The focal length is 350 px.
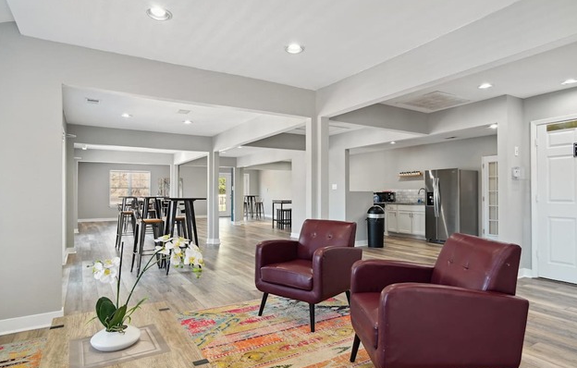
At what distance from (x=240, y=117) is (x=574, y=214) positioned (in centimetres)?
496

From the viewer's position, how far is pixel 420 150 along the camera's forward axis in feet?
28.7

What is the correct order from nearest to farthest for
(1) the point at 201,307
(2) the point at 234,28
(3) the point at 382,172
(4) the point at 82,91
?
(2) the point at 234,28 < (1) the point at 201,307 < (4) the point at 82,91 < (3) the point at 382,172

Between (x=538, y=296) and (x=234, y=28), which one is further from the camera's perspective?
(x=538, y=296)

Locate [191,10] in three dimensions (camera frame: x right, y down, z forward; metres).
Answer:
(-0.73, -1.31, 2.62)

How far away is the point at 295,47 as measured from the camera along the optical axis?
3268 millimetres

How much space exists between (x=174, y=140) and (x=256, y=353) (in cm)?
605

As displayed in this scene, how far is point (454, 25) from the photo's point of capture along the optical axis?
9.18ft

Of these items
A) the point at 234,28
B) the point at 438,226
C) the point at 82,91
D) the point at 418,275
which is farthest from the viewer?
the point at 438,226

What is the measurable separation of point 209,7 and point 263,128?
3.36 meters

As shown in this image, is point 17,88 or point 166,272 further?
point 166,272

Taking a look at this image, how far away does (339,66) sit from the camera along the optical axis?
3739 mm

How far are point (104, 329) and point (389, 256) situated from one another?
5.20 metres

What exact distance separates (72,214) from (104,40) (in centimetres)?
448

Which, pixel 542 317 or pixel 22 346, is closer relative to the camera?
pixel 22 346

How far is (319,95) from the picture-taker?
4570 mm

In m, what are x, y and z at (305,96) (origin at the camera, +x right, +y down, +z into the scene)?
(0.22, -1.15, 4.56)

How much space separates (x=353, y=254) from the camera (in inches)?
122

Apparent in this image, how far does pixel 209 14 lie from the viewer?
2674 mm

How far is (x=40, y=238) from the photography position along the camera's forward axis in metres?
3.03

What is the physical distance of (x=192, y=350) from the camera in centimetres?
157

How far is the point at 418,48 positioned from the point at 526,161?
8.60 feet

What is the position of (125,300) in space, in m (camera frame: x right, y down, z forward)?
(-1.76, 1.25, 3.78)
